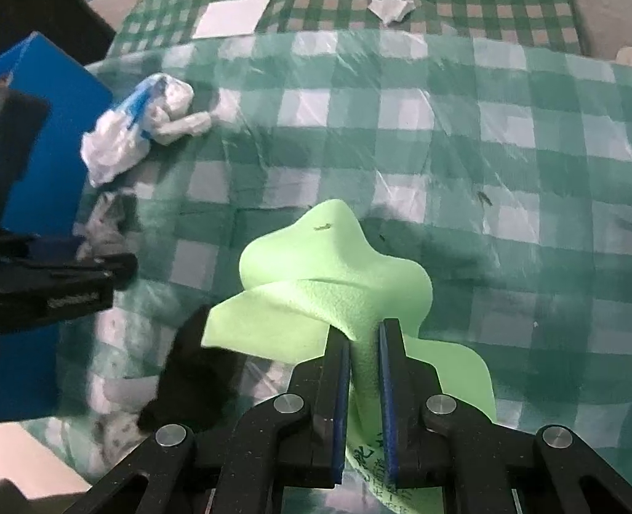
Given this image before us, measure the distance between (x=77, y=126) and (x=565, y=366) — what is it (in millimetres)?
407

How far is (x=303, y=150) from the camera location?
0.237 metres

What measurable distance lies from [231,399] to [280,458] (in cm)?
16.6

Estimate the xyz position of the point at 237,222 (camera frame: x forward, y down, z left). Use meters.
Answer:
(0.242, -0.022, 0.051)

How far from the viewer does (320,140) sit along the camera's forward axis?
0.235 m

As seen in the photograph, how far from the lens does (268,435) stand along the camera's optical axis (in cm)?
7.2

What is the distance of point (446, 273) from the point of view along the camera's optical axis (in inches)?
7.81

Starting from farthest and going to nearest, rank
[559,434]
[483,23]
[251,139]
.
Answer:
1. [483,23]
2. [251,139]
3. [559,434]

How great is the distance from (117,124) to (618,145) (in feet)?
1.103

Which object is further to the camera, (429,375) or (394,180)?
(394,180)

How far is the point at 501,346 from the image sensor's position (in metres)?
0.183

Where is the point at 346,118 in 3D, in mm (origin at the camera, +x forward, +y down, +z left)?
(232, -88, -18)

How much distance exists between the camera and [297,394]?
0.290 feet

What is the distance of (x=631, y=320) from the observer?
15.9 centimetres

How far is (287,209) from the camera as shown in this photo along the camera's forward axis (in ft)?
0.765

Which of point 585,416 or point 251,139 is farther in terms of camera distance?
point 251,139

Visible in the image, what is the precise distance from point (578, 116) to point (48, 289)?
0.305m

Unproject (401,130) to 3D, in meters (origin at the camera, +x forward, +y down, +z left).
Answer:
(0.220, -0.078, -0.051)

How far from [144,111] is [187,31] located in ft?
2.456

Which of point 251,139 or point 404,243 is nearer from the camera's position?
point 404,243

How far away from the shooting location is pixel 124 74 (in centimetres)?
31.0

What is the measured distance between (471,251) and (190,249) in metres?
0.178

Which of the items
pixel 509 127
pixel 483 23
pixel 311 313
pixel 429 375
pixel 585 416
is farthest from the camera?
pixel 483 23
